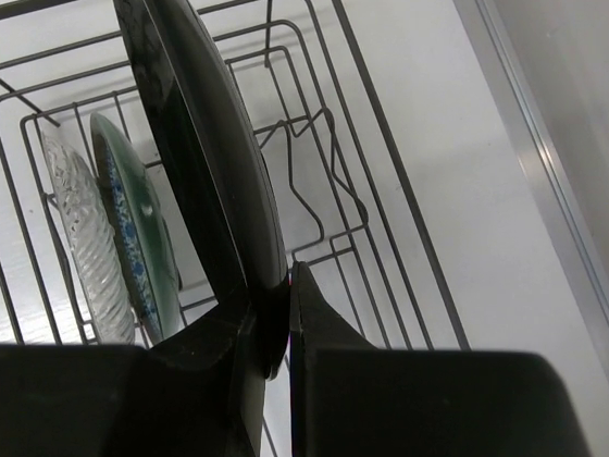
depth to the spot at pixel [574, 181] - 16 inches
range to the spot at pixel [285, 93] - 14 inches
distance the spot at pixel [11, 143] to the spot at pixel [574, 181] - 19 inches
